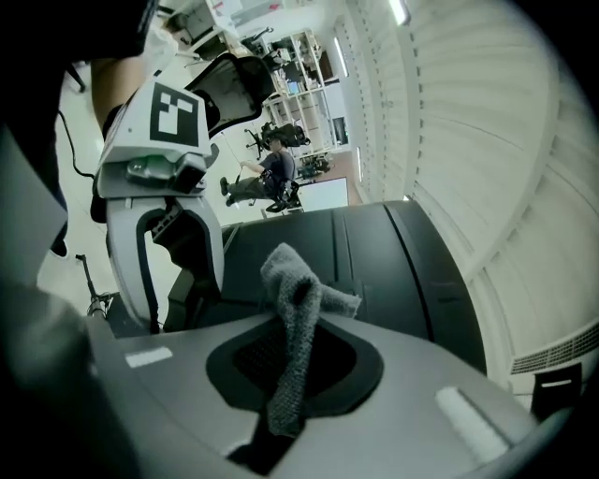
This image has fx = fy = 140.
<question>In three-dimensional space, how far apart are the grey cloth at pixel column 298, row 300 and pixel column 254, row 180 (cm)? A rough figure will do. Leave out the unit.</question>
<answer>188</answer>
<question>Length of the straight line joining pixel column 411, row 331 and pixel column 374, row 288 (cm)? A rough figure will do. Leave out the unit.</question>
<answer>9</answer>
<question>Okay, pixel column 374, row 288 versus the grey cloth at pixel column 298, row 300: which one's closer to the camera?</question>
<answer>grey cloth at pixel column 298, row 300</answer>
